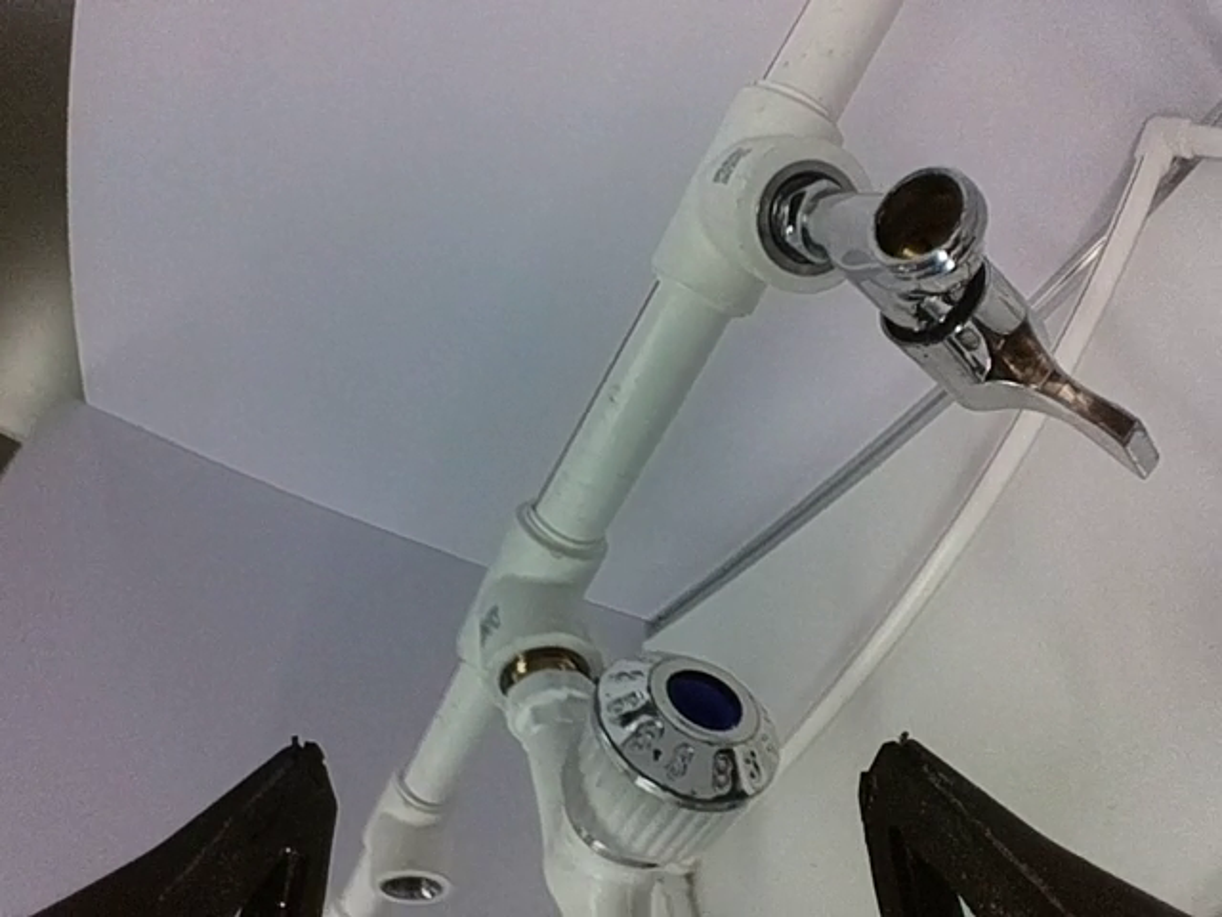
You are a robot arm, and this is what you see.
Is the shiny silver faucet less or more of a hazard to an arm working on the right side of the view than to one on the left?
more
To look directly at the shiny silver faucet, should a person facing the camera head-on turn right or left?
left
